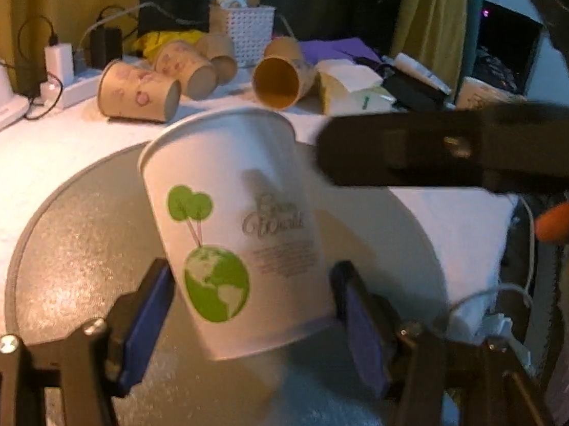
The white cup seen at (x=233, y=214) width? Tell me briefly. roughly 2.2 in
How far into the scene is the white cup seen at (x=233, y=214), counting from the camera? Tell me briefly. Estimated at 4.0 in.
Kindly provide the distance between the white perforated basket seen at (x=248, y=27) and the power strip seen at (x=86, y=83). Answer in a sentence. My estimate is 11.6 in.
